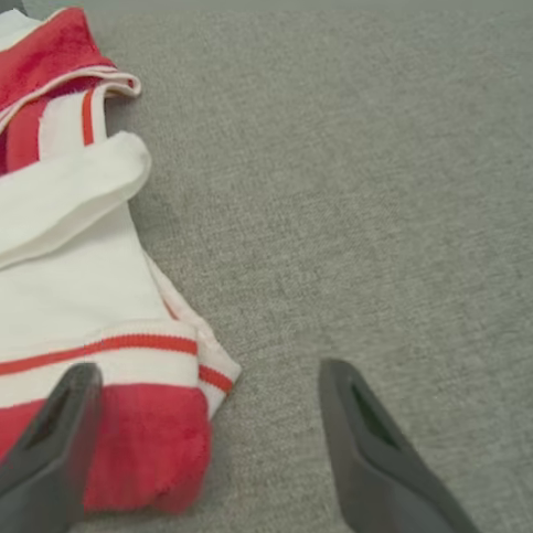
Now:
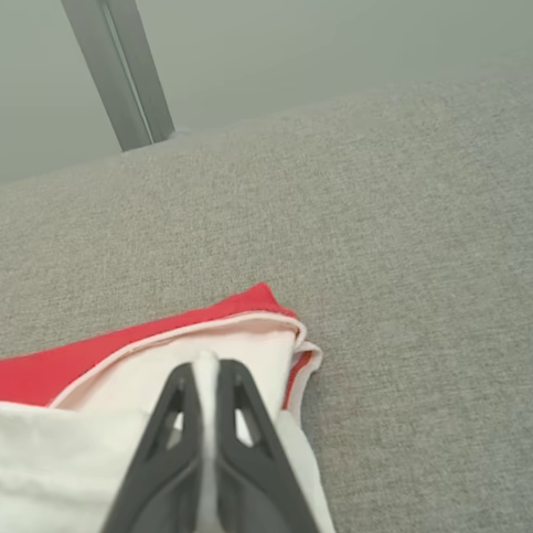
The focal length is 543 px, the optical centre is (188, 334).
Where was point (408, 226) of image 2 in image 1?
[296, 80]
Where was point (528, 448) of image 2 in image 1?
[439, 282]
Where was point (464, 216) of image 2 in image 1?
[352, 67]
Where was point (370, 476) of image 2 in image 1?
[274, 330]
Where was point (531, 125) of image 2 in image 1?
out of view
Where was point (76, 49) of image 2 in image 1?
out of view
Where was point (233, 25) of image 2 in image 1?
out of view
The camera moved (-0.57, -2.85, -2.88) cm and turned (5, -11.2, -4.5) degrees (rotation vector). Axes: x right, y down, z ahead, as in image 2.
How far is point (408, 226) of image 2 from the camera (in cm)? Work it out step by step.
In image 1: (296, 80)
Lens distortion: small
Without the rotation = (296, 80) rotated by (-5, 11.2, 4.5) degrees = (425, 135)
Shift in y = 135 − 226 = -91 px
Pixels from centre = 135 − 334 = -199 px
Depth = (focal length × move down − pixels from centre × move ahead) / shift = (543 × (-2.85) − (-199) × (-2.88)) / (-91) = (-1547.55 − 573.12) / (-91) = -2120.67 / (-91) = 23.3 cm
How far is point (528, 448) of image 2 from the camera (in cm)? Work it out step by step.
In image 1: (439, 282)
Lens distortion: small
Without the rotation = (439, 282) rotated by (-5, 11.2, 4.5) degrees = (583, 353)
Shift in y = 353 − 448 = -95 px
Pixels from centre = 353 − 334 = 19 px
Depth = (focal length × move down − pixels from centre × move ahead) / shift = (543 × (-2.85) − 19 × (-2.88)) / (-95) = (-1547.55 − (-54.72)) / (-95) = -1492.83 / (-95) = 15.7 cm
